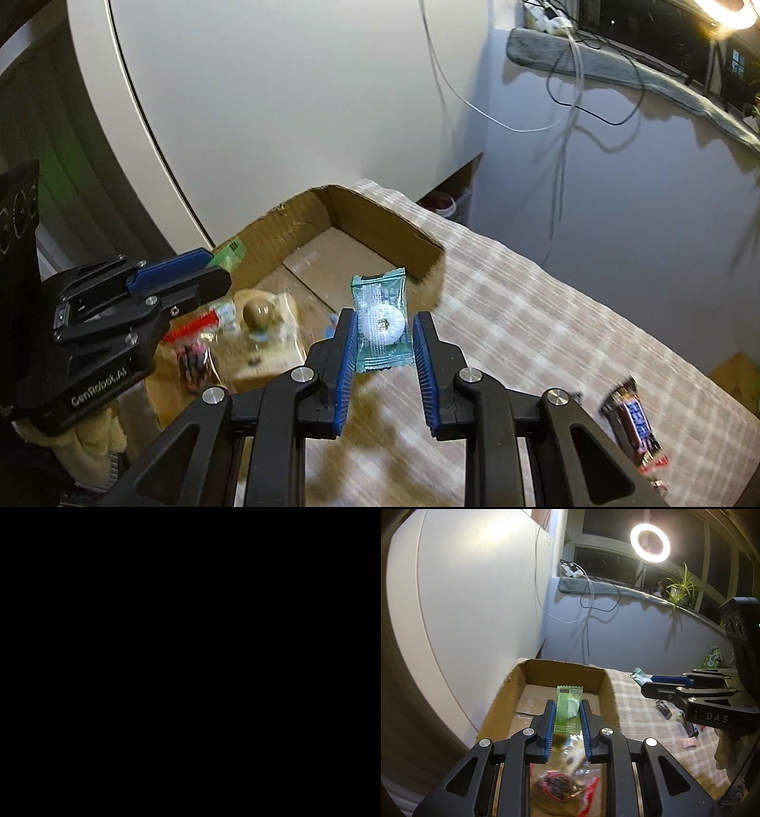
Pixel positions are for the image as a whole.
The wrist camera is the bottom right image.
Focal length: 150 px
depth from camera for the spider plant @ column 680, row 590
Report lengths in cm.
52.9 cm
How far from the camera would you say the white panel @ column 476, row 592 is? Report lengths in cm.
16.0 cm
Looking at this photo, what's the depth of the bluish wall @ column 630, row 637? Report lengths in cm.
71.7 cm
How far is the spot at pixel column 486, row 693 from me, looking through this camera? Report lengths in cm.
24.0 cm
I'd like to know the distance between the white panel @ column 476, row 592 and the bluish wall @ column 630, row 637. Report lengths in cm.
72.7 cm
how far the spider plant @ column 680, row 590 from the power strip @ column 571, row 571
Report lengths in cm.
61.4 cm
